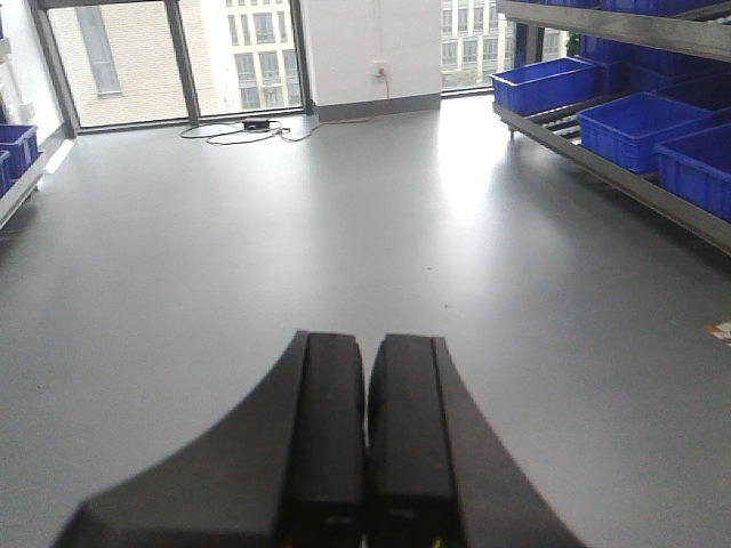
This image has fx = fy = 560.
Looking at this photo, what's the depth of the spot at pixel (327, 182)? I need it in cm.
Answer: 276.6
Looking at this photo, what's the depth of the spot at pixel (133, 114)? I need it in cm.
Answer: 392.8
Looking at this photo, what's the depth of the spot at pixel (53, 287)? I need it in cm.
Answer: 200.6
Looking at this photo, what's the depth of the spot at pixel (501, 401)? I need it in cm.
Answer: 135.9
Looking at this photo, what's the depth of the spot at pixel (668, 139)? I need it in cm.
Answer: 184.7
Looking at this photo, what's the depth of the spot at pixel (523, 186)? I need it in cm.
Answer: 254.6
